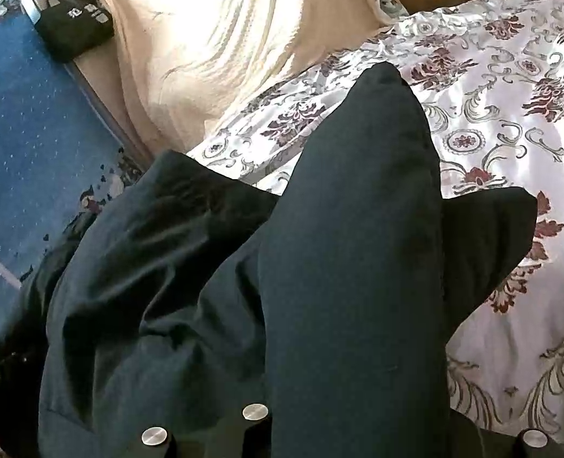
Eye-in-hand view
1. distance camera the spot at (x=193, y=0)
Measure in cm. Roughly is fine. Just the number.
117
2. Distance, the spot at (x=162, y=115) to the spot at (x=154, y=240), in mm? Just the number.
1246
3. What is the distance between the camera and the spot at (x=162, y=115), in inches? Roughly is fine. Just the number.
50
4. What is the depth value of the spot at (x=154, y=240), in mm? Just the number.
199
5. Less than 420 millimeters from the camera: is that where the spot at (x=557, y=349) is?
Yes.
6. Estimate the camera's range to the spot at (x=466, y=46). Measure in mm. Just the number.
622
